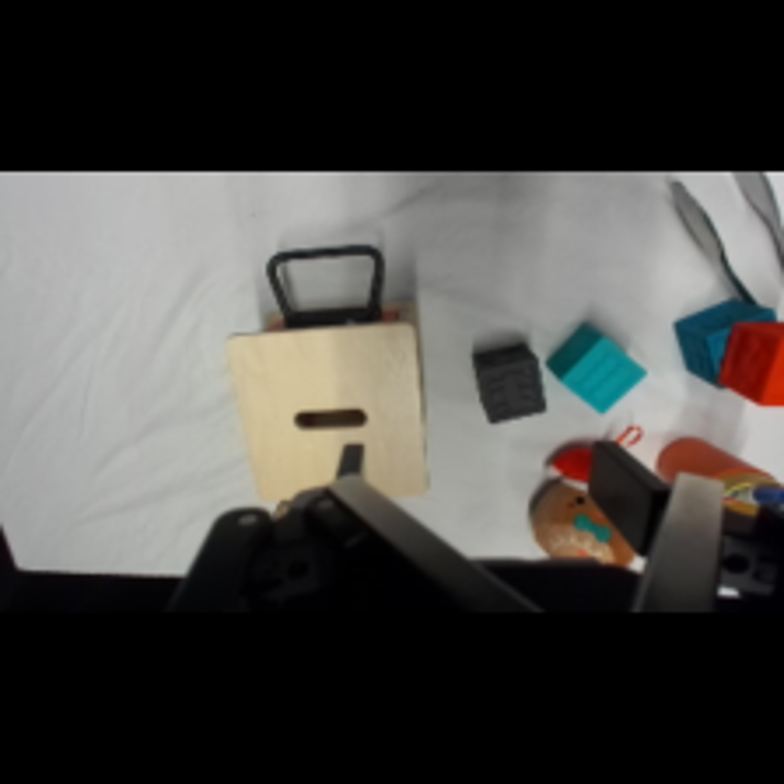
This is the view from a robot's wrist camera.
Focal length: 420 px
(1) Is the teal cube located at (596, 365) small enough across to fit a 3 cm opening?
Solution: no
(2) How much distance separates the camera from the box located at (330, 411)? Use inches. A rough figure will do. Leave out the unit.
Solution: 15
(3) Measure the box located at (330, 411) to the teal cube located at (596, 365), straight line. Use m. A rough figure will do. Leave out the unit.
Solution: 0.25
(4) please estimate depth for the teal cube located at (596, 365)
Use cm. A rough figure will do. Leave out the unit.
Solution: 39
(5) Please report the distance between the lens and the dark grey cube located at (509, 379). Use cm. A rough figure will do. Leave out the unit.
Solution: 40
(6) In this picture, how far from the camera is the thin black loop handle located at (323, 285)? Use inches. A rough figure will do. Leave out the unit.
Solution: 17
